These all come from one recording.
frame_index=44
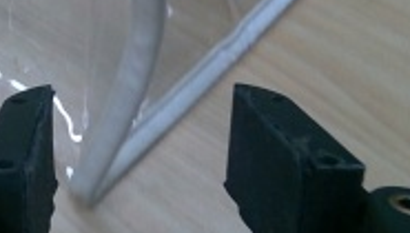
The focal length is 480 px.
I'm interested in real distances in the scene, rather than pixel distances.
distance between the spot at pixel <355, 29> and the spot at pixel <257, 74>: 2.4 in
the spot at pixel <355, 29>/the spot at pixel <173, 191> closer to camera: The spot at pixel <173, 191>
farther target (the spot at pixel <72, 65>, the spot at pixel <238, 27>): The spot at pixel <238, 27>
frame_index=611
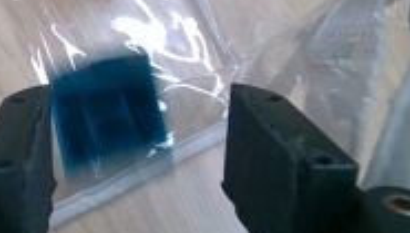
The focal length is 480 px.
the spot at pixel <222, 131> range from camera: 10.8 in
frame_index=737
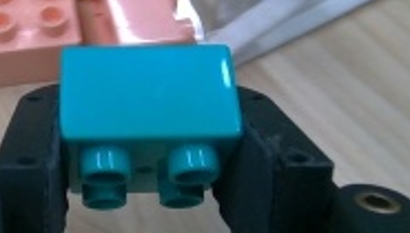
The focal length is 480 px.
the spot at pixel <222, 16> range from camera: 7.3 in
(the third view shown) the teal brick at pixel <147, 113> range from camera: 3.2 in
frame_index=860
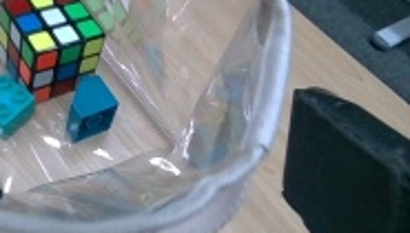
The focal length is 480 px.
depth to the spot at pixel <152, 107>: 14.9 in
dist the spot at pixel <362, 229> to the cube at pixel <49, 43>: 10.2 in
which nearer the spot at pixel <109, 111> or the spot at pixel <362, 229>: The spot at pixel <362, 229>
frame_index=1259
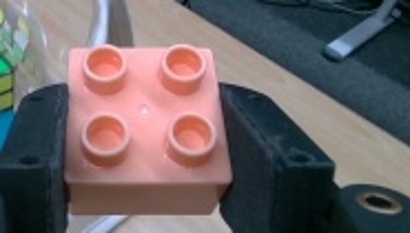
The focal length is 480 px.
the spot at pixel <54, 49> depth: 17.2 in
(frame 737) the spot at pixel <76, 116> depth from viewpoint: 3.1 in
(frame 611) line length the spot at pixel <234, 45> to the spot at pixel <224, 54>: 0.3 in
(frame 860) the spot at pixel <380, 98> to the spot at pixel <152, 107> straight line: 9.0 in
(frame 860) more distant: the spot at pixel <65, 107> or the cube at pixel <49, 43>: The spot at pixel <65, 107>
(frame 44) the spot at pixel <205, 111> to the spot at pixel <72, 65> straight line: 2.3 in
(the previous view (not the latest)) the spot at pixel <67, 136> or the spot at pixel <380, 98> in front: The spot at pixel <67, 136>
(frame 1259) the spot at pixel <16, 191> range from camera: 2.6 in
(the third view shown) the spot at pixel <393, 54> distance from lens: 7.6 in
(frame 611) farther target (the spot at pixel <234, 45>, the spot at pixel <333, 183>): The spot at pixel <234, 45>
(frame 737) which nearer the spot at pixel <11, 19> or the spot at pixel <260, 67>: The spot at pixel <11, 19>
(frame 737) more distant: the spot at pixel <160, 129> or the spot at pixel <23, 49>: The spot at pixel <23, 49>
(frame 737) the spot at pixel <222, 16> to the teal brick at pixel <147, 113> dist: 4.5 in
